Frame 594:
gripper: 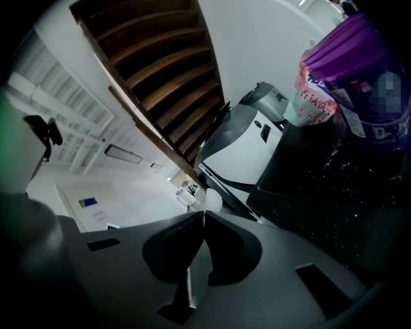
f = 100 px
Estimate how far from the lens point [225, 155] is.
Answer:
roughly 0.48 metres
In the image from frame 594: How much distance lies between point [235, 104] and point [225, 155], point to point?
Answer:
roughly 1.50 metres
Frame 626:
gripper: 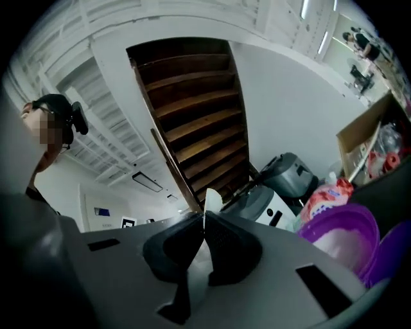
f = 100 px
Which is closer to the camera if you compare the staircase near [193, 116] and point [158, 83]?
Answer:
point [158, 83]
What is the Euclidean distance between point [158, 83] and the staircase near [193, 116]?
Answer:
roughly 0.55 metres
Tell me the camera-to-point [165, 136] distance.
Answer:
roughly 0.97 metres
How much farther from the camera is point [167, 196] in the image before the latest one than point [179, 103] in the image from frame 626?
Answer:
2.57 metres
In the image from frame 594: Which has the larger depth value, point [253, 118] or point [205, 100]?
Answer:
point [205, 100]
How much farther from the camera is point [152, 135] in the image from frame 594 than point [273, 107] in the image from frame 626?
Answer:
0.55 metres
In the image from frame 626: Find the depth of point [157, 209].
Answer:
roughly 3.09 metres
